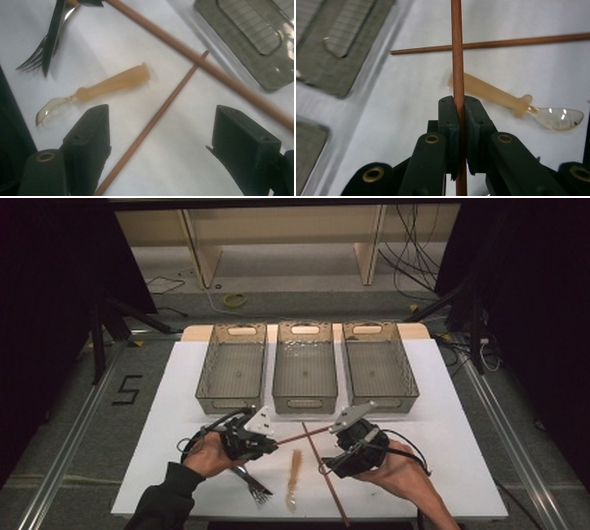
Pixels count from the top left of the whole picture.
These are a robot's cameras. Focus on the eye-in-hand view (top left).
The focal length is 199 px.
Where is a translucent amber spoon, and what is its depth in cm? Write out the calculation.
Position in the image: (101, 88)
Opposite edges: (36, 115), (148, 71)
Span in the image = √((148 - 36)² + (115 - 71)²) = 120 px
Actual span ≈ 12.9 cm
Depth = focal length · actual span / span in the image = 199 · 12.9 / 120 = 21.4 cm
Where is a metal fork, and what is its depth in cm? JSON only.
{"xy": [39, 54], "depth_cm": 22.9}
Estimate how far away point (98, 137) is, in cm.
8.4
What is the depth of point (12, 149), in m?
0.232
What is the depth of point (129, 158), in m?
0.199
